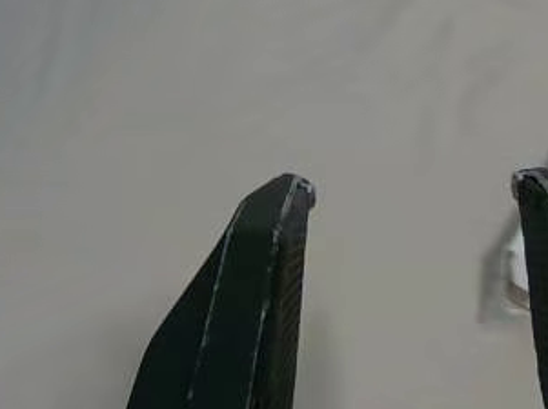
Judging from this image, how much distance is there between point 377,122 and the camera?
424 mm

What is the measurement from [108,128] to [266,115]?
0.349 ft

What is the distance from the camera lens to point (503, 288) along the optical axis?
0.365 metres

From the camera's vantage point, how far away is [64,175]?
480mm

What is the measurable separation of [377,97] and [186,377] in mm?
373

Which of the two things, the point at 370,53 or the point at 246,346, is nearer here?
the point at 246,346

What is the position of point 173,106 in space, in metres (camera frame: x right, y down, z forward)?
(-0.063, -0.063, 0.476)

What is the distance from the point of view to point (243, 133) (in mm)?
451

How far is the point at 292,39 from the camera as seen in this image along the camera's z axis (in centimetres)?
46.9

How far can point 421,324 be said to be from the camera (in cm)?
37.2

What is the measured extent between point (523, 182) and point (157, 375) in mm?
60

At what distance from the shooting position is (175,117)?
0.471 metres

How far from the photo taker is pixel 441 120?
16.19 inches

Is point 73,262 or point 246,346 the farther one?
point 73,262

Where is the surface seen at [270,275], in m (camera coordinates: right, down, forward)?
(0.000, 0.008, 0.082)

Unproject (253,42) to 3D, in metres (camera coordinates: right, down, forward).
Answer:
(-0.013, -0.105, 0.477)

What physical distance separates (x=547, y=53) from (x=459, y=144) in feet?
0.250

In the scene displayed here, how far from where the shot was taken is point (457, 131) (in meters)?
0.405

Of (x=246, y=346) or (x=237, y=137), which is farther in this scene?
(x=237, y=137)

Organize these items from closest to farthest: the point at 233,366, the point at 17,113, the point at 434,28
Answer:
the point at 233,366 → the point at 434,28 → the point at 17,113

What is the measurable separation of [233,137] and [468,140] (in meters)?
0.141

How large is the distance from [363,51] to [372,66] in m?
0.013

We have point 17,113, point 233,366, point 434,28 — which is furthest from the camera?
point 17,113
